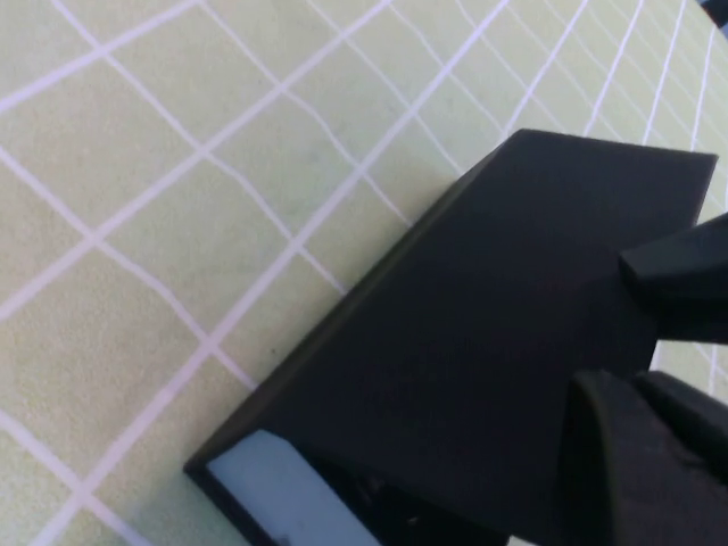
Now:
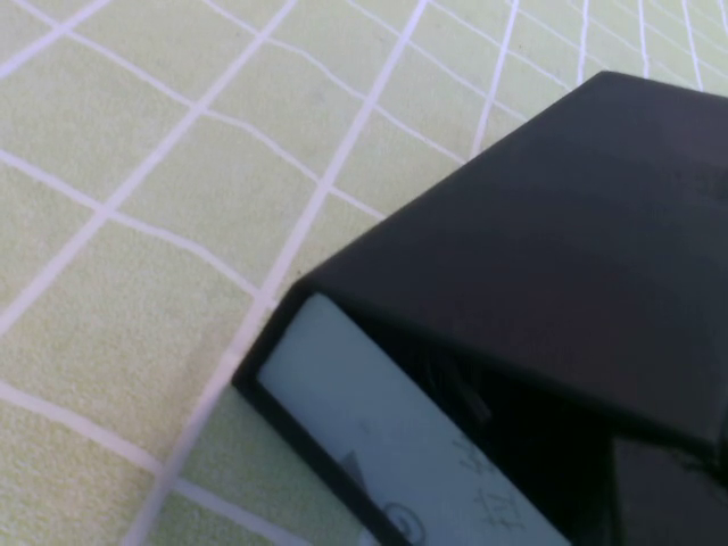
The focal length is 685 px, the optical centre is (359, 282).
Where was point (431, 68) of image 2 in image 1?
[428, 145]
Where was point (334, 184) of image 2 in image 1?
[304, 246]
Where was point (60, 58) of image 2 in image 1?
[92, 81]
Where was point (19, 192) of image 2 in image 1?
[23, 209]
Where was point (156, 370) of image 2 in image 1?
[98, 396]
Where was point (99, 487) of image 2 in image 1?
[24, 491]
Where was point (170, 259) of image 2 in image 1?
[137, 295]
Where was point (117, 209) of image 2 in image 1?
[104, 239]
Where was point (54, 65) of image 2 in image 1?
[84, 87]
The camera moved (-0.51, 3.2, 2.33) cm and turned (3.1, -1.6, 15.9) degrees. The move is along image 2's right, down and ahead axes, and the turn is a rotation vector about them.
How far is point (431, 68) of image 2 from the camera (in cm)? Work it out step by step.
Match in image 1: (428, 145)
Lens distortion: small
Corrected for the turn = (428, 145) rotated by (-3.1, 1.6, -15.9) degrees = (412, 166)
Shift in y = 166 − 68 = 98 px
Pixels from centre = 166 − 282 = -116 px
Depth = (focal length × move down − pixels from centre × move ahead) ÷ shift = (685 × 3.2 − (-116) × 2.33) ÷ 98 = (2192 − (-270.28)) ÷ 98 = 2462.28 ÷ 98 = 25.1 cm
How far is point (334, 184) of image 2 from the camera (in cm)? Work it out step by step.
Match in image 1: (304, 246)
Lens distortion: small
Corrected for the turn = (304, 246) rotated by (-3.1, 1.6, -15.9) degrees = (320, 296)
Shift in y = 296 − 184 = 112 px
Pixels from centre = 296 − 282 = 14 px
Depth = (focal length × move down − pixels from centre × move ahead) ÷ shift = (685 × 3.2 − 14 × 2.33) ÷ 112 = (2192 − 32.62) ÷ 112 = 2159.38 ÷ 112 = 19.3 cm
